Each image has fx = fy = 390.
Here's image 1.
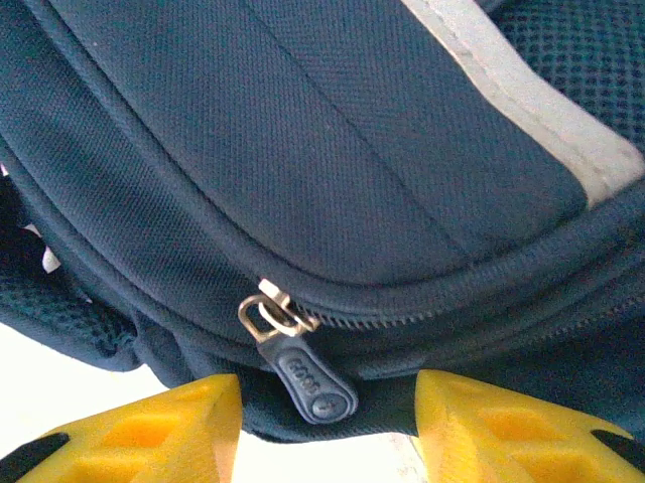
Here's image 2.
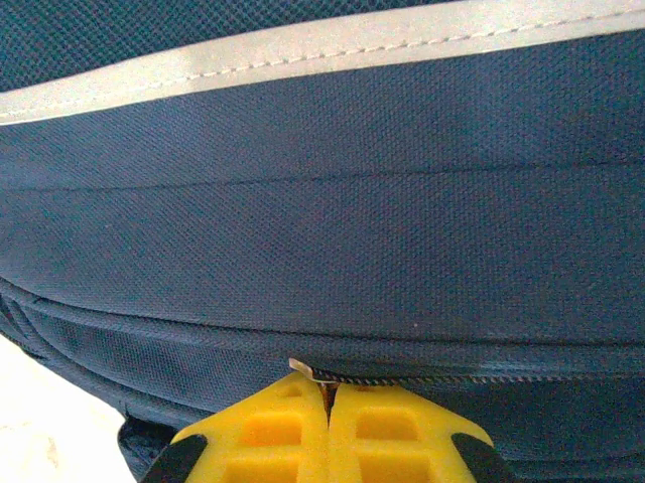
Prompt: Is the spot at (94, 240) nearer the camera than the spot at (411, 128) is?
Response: No

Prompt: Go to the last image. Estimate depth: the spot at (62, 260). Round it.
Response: Roughly 12 cm

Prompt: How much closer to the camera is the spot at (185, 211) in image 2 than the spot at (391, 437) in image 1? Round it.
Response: 4 cm

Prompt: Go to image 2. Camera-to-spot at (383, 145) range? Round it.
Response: Roughly 8 cm

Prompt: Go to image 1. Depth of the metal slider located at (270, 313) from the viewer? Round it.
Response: Roughly 9 cm

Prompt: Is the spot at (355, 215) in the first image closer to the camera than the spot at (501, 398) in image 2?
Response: Yes

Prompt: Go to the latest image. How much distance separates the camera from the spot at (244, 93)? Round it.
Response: Roughly 8 cm

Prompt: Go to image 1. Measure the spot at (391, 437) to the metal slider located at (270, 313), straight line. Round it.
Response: Roughly 8 cm

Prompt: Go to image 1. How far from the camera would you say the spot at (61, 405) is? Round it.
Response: Roughly 18 cm

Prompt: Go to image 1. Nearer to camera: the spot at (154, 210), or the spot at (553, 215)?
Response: The spot at (553, 215)

